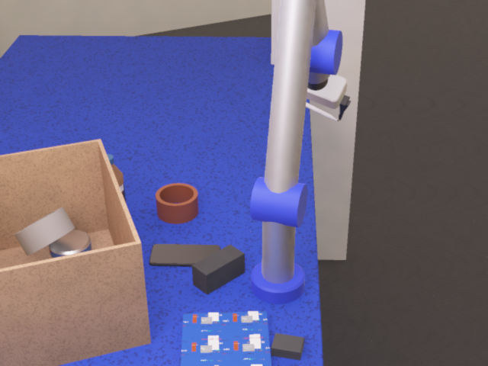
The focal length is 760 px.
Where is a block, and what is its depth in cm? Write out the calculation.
Pixel: (287, 346)
Edges: (272, 344), (303, 349)
Apparent size = √((303 - 272)² + (349 - 344)²) = 31 px
Actual size ≈ 5.4 cm
Depth = focal length · actual size / apparent size = 760 · 5.4 / 31 = 132.4 cm
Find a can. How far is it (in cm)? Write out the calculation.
Pixel: (70, 244)
Edges: (49, 246), (90, 238)
Apparent size = √((90 - 49)² + (246 - 238)²) = 42 px
Actual size ≈ 8.3 cm
Depth = focal length · actual size / apparent size = 760 · 8.3 / 42 = 150.2 cm
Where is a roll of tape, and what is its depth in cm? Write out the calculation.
Pixel: (44, 231)
Edges: (20, 245), (68, 217)
Apparent size = √((68 - 20)² + (245 - 217)²) = 56 px
Actual size ≈ 10.5 cm
Depth = focal length · actual size / apparent size = 760 · 10.5 / 56 = 142.5 cm
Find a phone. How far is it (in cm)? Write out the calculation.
Pixel: (180, 254)
Edges: (150, 255), (210, 255)
Apparent size = 210 - 150 = 60 px
Actual size ≈ 12.2 cm
Depth = focal length · actual size / apparent size = 760 · 12.2 / 60 = 154.5 cm
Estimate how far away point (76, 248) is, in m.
1.539
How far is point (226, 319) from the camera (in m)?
1.390
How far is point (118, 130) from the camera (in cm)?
205.9
